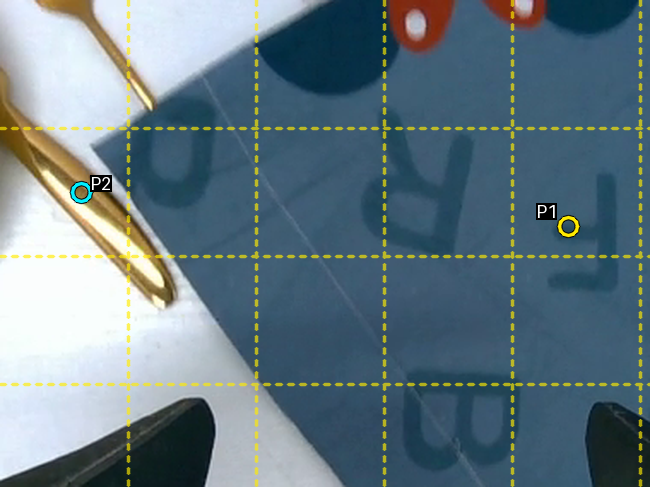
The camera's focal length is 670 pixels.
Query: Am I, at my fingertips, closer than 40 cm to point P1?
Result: Yes.
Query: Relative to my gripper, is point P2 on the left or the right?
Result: left
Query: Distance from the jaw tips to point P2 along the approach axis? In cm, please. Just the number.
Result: 12.2
